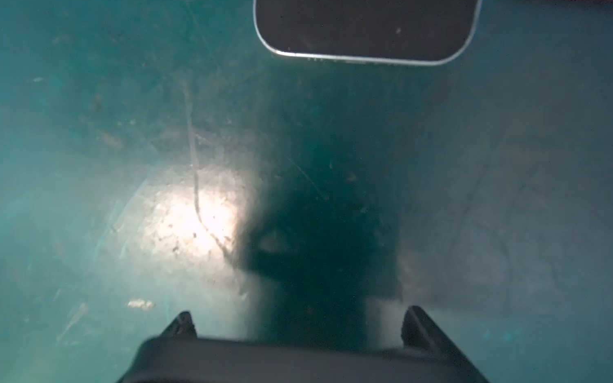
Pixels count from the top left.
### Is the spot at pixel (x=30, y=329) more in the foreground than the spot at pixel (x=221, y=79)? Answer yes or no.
No

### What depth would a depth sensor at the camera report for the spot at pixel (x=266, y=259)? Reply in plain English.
The spot at pixel (x=266, y=259) has a depth from the camera of 118mm.

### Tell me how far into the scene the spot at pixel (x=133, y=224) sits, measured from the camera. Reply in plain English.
From where the picture was taken, the spot at pixel (x=133, y=224) is about 117mm away.

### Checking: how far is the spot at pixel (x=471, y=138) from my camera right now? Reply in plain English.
From where the picture was taken, the spot at pixel (x=471, y=138) is about 101mm away.

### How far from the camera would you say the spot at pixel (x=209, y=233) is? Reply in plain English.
The distance from the camera to the spot at pixel (x=209, y=233) is 116mm.

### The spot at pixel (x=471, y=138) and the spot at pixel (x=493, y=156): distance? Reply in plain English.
The vector from the spot at pixel (x=471, y=138) to the spot at pixel (x=493, y=156) has a length of 10mm.

